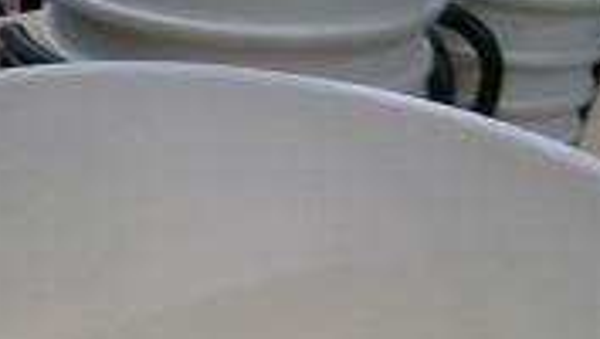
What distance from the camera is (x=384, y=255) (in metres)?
0.106

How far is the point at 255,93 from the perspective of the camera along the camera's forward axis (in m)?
0.105

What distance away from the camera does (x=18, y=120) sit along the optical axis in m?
0.090

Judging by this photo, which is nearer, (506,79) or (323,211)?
(323,211)

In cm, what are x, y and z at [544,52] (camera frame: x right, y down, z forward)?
(6.6, -3.3, 22.2)

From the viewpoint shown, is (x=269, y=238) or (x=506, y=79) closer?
(x=269, y=238)

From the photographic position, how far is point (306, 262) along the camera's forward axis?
10.9 centimetres

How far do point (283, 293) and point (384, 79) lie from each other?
0.055m

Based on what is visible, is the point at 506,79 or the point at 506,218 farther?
the point at 506,79

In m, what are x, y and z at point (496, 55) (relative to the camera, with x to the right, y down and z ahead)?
(0.049, -0.030, 0.205)

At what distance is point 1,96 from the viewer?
0.088 m

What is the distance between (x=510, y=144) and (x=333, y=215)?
0.081 feet

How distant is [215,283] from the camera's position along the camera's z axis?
0.109 m

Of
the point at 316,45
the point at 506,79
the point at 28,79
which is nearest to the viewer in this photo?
the point at 28,79

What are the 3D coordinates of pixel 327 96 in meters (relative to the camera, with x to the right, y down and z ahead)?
(0.003, -0.010, 0.106)

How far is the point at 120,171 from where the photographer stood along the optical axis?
100mm

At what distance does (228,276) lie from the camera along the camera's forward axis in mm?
109

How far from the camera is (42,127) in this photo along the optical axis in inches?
3.64

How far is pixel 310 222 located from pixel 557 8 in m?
0.135

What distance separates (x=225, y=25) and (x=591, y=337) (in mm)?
74

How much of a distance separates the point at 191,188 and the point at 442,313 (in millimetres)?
38

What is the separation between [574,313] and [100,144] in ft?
0.202

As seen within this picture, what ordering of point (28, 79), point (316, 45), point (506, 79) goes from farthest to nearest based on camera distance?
point (506, 79)
point (316, 45)
point (28, 79)
